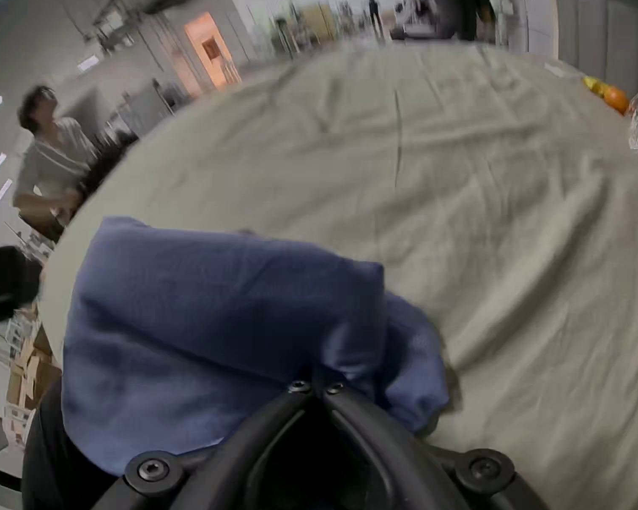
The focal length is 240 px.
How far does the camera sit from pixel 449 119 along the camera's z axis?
0.17 meters

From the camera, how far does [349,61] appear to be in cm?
30.0

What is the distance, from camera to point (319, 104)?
23.1 centimetres

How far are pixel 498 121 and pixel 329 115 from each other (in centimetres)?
16.3

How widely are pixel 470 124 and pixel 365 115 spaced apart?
9.5 cm

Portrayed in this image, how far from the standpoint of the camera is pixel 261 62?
313.1 cm

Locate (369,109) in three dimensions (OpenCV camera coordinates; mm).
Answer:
(48, -141, 202)

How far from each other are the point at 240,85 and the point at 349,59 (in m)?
0.21

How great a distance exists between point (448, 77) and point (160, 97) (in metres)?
3.10

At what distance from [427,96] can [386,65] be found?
5.12 inches

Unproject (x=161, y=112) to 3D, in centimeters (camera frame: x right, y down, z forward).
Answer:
(-180.8, -167.7, 208.0)

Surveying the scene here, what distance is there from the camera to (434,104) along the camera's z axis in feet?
0.61

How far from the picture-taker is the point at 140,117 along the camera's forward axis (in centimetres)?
184.9

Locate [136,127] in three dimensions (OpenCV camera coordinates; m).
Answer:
(-1.948, -1.402, 1.853)

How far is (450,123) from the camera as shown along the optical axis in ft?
0.54

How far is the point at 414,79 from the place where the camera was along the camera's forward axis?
22.5 cm

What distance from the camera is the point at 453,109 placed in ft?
0.58
